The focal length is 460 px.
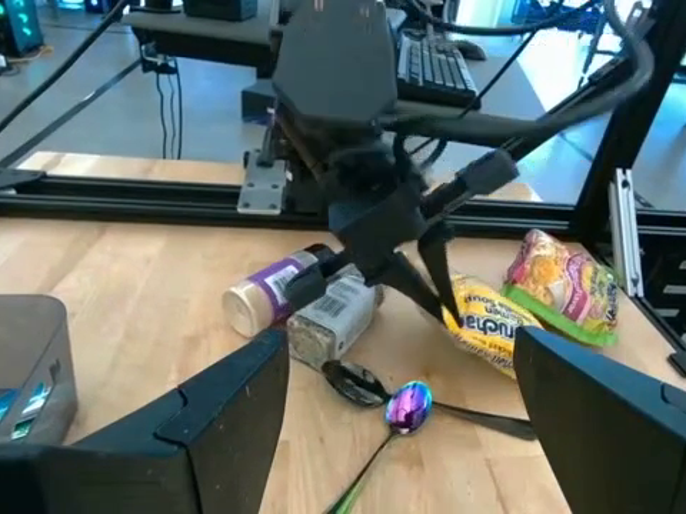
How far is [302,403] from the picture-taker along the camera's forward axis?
1.154 feet

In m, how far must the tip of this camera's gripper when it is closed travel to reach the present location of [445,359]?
0.31

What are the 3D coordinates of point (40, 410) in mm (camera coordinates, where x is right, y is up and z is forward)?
(-176, -89, 270)

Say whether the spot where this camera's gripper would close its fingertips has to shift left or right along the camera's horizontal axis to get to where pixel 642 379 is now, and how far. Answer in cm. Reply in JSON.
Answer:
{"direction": "right", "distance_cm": 3.6}

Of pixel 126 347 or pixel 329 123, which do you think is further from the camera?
pixel 126 347

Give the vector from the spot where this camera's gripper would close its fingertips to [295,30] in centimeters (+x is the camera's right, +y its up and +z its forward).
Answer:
(-3.7, 13.6, 12.8)

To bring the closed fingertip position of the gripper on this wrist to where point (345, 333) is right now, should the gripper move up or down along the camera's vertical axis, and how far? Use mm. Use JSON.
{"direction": "down", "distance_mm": 41}

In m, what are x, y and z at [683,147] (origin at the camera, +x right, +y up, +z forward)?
(2.650, 0.851, 3.498)

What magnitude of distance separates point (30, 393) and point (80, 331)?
14.4 cm

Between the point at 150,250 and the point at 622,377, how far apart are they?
19.26 inches

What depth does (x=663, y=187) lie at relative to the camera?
9.220 feet

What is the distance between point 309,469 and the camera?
1.012 feet

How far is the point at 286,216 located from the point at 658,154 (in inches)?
145.58

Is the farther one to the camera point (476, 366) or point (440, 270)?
point (476, 366)

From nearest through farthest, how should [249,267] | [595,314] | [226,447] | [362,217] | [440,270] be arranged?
[226,447] → [362,217] → [440,270] → [595,314] → [249,267]

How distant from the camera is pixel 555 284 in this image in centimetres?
44.1

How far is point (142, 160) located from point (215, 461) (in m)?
0.67

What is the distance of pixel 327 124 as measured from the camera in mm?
244

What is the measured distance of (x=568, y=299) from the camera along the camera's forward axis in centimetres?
43.0

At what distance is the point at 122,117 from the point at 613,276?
124.56 inches

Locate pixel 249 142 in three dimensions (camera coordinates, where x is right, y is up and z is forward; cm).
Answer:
(-56.4, 69.5, 281.6)

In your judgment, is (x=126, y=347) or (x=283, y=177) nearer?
(x=126, y=347)

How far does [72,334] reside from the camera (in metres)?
0.39

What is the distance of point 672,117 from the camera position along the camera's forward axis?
4117 millimetres

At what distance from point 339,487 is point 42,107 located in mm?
3562

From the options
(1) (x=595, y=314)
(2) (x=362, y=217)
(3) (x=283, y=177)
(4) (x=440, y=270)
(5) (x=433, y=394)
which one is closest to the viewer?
(2) (x=362, y=217)

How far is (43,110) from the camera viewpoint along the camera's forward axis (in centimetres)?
300.8
